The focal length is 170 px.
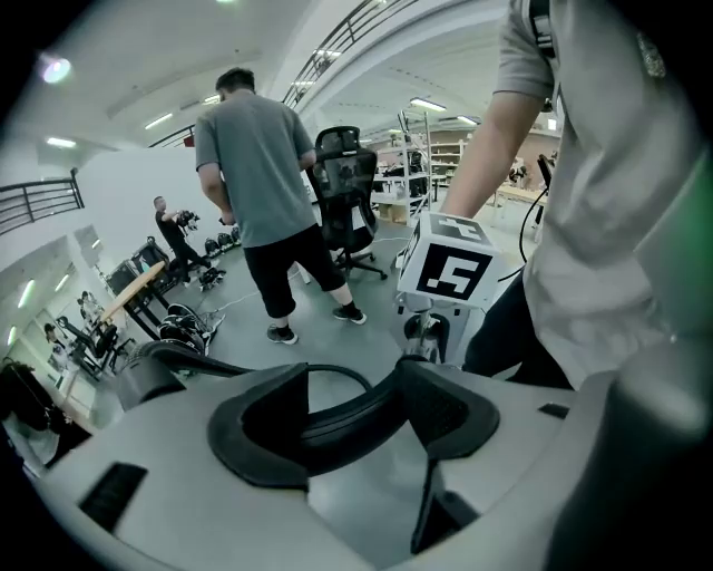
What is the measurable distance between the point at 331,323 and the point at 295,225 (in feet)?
2.695

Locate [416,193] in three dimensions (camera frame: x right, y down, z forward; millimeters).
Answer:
(986, -1470, 2503)

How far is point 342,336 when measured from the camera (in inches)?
45.90

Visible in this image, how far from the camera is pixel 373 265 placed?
180.1 centimetres

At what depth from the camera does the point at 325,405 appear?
31.68 inches

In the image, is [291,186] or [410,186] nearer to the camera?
[291,186]

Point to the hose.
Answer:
[340,422]

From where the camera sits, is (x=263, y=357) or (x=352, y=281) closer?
(x=263, y=357)

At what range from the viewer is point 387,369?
0.924 metres

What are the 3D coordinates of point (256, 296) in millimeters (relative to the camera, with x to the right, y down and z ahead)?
(-1114, 155, 1716)

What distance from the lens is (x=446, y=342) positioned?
0.200 m

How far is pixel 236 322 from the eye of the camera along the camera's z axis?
1424mm

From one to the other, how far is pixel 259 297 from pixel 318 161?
4.881ft

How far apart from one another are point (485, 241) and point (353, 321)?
1168mm

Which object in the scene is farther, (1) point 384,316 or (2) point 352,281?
(2) point 352,281

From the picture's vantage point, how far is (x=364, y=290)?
4.961 ft

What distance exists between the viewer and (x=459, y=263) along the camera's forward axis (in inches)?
4.79

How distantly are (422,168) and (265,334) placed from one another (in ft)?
10.356
